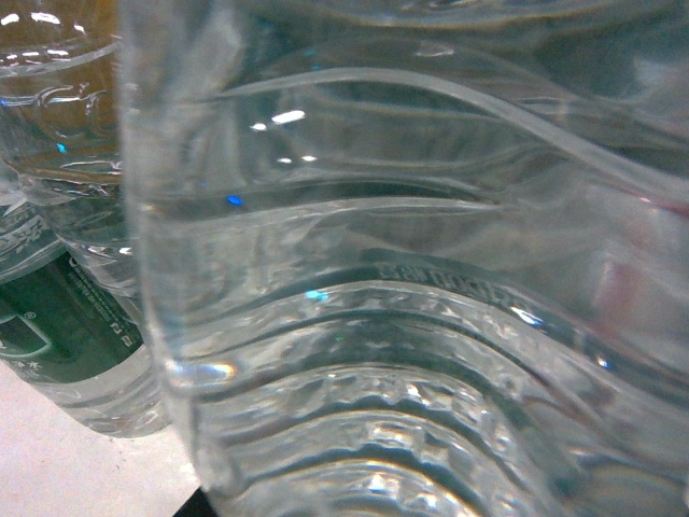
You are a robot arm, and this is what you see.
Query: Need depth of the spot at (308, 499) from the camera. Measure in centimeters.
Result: 15.1
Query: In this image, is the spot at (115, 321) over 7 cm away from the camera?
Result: Yes
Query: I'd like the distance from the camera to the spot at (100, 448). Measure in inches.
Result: 8.2
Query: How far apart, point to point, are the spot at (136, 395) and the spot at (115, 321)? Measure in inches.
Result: 2.0
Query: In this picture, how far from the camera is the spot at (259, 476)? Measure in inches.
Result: 2.6
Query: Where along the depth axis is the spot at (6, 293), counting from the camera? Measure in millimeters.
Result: 127
